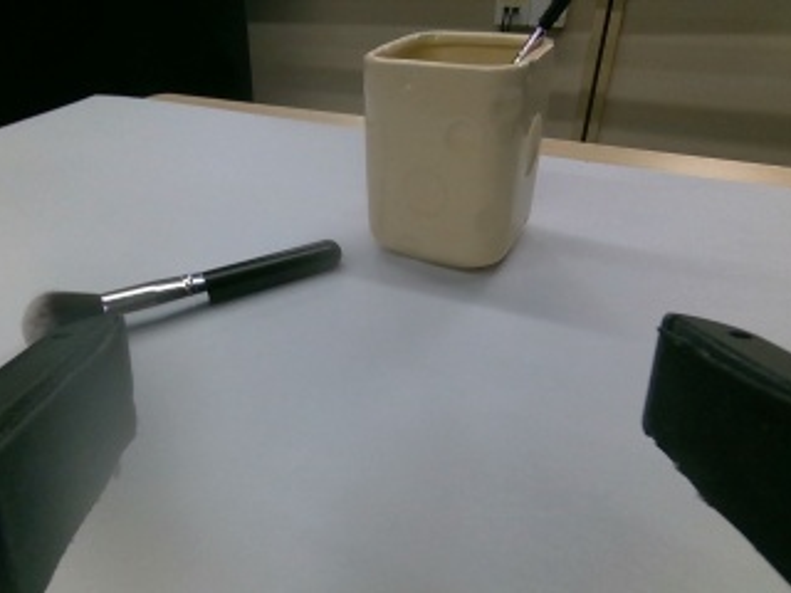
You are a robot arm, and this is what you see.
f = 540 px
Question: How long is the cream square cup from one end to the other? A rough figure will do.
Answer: approximately 13 centimetres

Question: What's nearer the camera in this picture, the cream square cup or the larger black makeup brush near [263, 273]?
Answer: the cream square cup

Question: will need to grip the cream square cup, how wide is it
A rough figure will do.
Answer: approximately 9 centimetres

